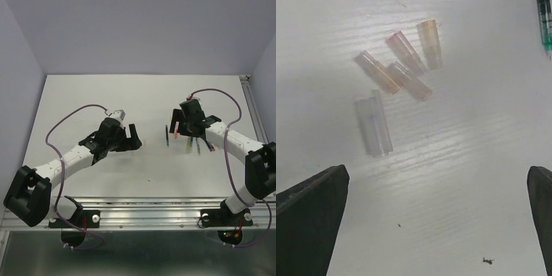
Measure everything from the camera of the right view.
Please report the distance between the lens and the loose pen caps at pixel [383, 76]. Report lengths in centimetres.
about 22.5 cm
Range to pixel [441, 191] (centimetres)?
about 25.4 cm
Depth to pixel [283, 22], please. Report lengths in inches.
about 7.8 in
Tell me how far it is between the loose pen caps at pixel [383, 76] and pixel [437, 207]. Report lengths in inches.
about 4.2 in
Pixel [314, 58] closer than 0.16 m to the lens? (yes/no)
no
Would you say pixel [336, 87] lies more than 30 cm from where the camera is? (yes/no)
no
